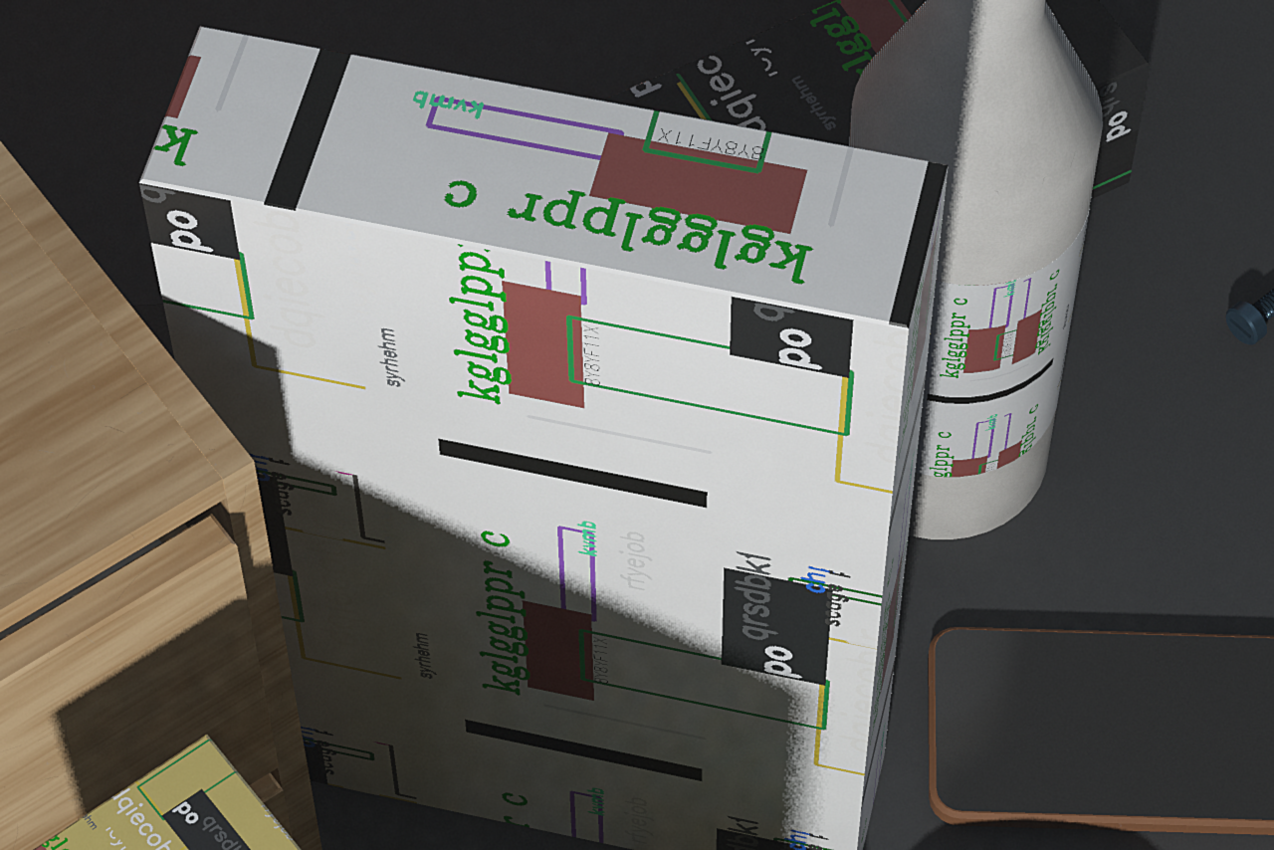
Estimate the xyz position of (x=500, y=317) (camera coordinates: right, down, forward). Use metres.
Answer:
(-0.035, -0.028, 0.939)

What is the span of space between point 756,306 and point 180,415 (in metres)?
0.152

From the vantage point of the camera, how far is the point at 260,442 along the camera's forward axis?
1.021 metres

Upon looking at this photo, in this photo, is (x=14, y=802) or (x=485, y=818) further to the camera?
(x=485, y=818)

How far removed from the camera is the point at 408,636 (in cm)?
109.5

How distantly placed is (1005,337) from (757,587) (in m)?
0.164

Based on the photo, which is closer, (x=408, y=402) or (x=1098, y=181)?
(x=408, y=402)

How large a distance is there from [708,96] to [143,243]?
0.214m

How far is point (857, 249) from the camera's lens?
2.998ft

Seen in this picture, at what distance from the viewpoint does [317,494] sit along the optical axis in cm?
103.7

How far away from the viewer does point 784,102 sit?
1258mm

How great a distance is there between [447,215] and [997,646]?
0.358 m

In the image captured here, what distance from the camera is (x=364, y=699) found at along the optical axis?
113.6 cm

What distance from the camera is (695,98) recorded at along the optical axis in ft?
4.131

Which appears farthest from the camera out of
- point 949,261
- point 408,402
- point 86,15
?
point 86,15

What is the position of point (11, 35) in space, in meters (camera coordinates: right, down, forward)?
(-0.234, -0.146, 1.365)

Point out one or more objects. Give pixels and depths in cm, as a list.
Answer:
- box (559, 435): 98.0 cm

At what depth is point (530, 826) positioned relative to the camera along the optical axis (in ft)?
3.882
